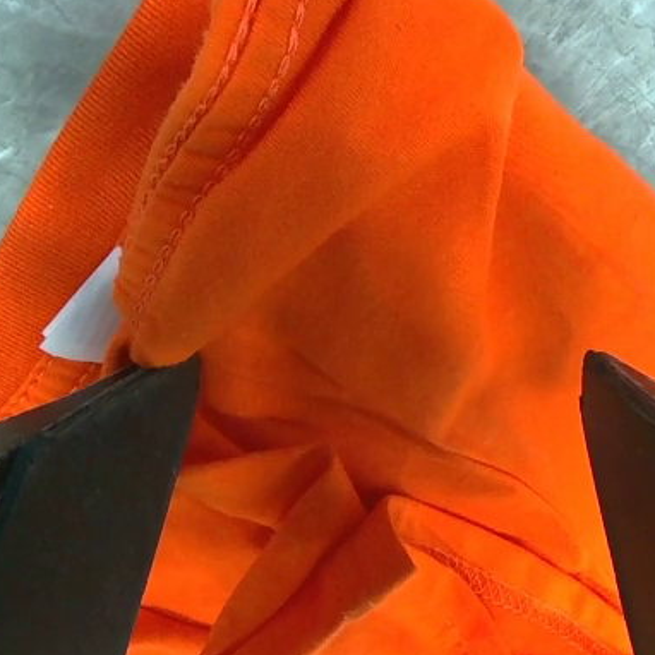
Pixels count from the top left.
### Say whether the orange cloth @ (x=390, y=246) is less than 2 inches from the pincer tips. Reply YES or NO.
YES

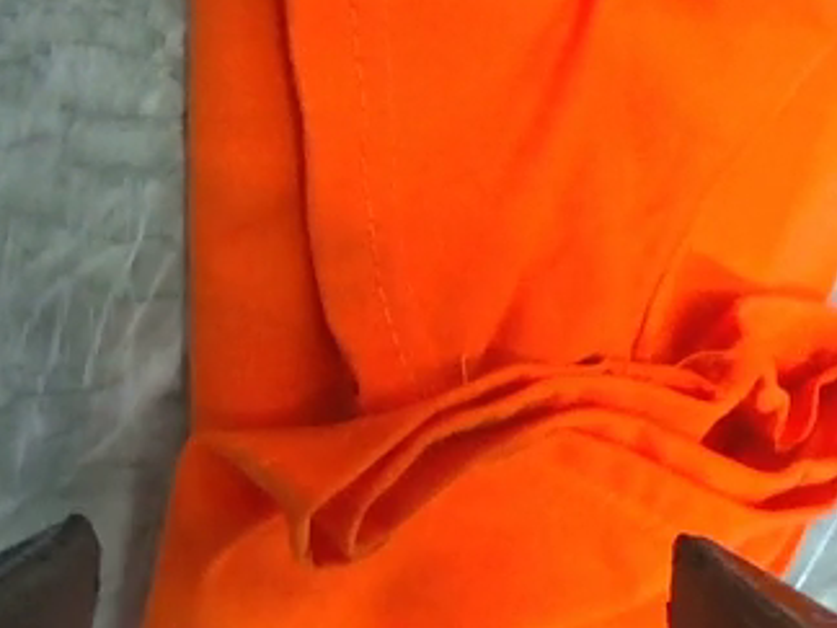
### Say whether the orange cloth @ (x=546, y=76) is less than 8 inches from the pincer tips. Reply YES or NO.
YES

